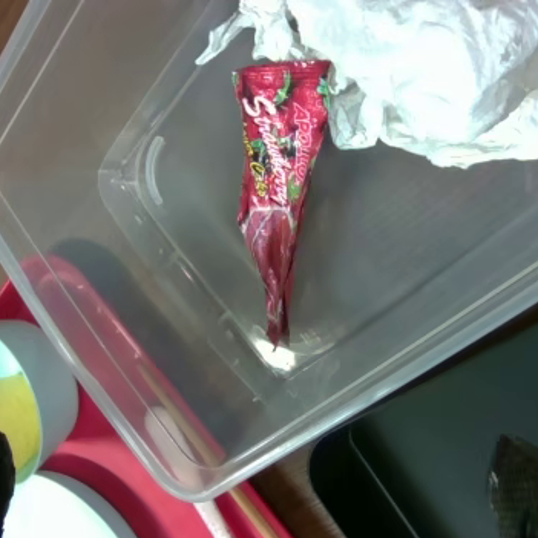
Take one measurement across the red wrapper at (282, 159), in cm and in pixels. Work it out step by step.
Actual size ≈ 13.3 cm
Edges: (282, 63), (282, 337)
Size in the image = 337 - 63 = 274 px
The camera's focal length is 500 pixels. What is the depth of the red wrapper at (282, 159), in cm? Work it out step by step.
Distance from the camera = focal length * actual size / size in the image = 500 * 13.3 / 274 = 24.3 cm
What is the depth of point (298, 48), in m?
0.214
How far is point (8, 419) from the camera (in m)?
0.315
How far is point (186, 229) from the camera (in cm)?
28.7
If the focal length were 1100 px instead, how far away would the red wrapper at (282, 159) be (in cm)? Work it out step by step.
Distance from the camera = focal length * actual size / size in the image = 1100 * 13.3 / 274 = 53.4 cm
